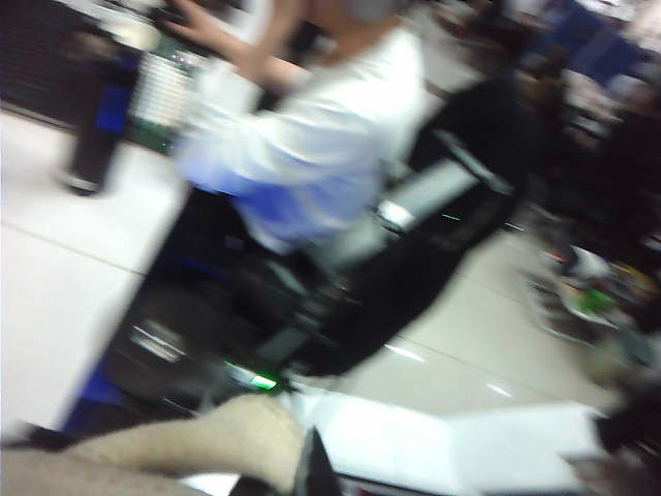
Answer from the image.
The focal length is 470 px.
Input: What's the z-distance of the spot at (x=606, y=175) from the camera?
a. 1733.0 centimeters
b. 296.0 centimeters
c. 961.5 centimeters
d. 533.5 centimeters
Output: b
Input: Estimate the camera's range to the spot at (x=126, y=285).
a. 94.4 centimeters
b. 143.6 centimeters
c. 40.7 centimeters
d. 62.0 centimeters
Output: d
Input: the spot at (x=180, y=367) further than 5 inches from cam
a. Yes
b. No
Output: a
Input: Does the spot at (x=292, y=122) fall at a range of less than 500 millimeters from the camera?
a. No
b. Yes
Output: a
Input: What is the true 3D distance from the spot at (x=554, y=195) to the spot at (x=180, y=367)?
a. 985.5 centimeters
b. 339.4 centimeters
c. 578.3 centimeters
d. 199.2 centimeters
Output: b
